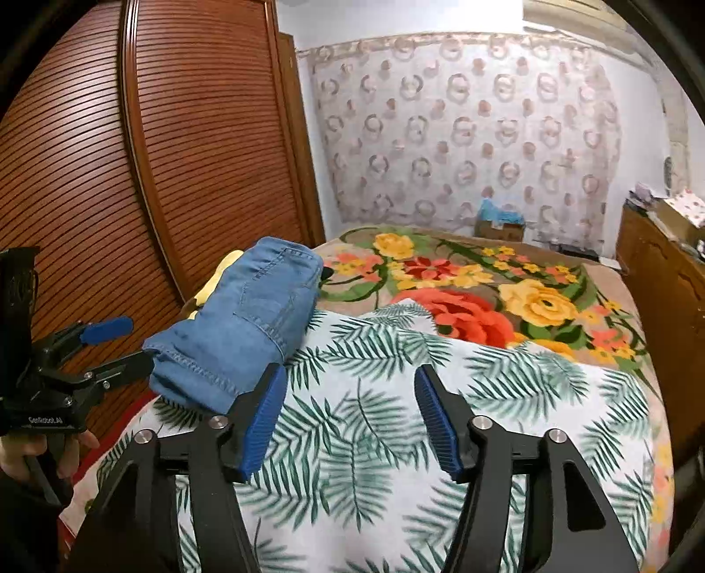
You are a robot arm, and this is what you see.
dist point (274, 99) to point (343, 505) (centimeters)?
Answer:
114.9 cm
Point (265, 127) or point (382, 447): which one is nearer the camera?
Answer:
point (382, 447)
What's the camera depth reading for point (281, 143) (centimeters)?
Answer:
89.3 cm
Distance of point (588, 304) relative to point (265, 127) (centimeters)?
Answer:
135.1 cm
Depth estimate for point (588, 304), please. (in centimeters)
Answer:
72.7 cm
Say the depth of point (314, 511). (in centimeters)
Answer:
11.0 cm
